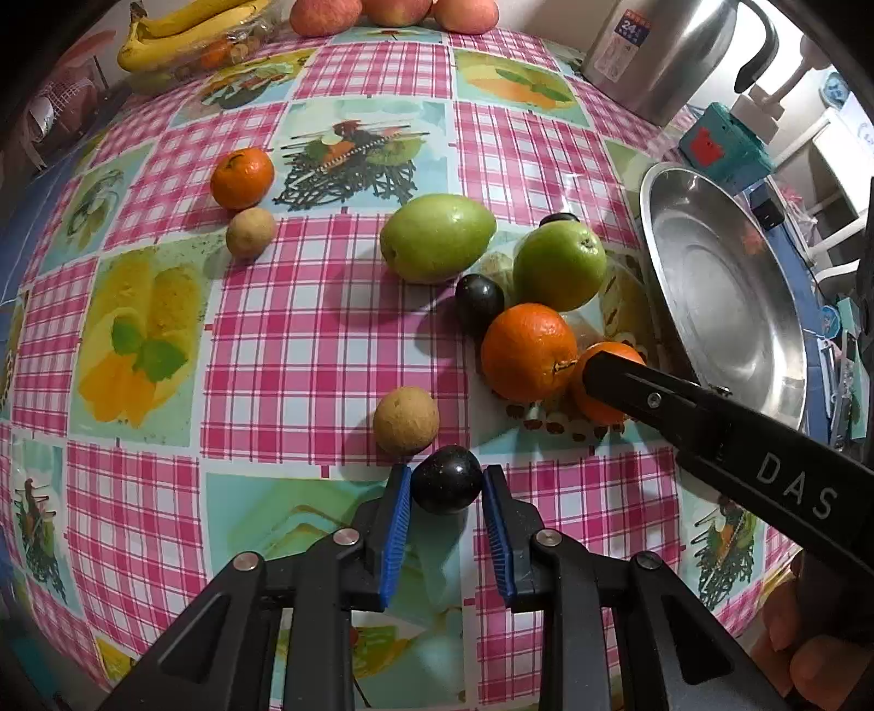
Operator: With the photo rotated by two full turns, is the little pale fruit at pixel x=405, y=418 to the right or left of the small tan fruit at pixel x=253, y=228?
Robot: right
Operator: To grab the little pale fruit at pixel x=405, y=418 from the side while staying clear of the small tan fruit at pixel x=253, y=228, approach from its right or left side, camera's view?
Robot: right
